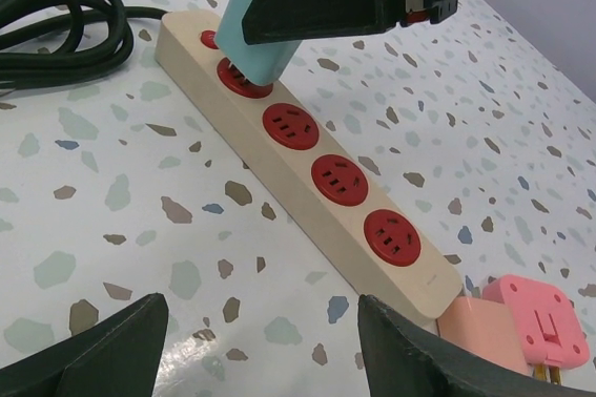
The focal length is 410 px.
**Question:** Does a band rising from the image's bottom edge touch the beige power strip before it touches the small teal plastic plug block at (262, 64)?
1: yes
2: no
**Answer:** 1

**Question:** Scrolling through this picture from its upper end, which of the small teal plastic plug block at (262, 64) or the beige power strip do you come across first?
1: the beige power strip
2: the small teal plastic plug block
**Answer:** 2

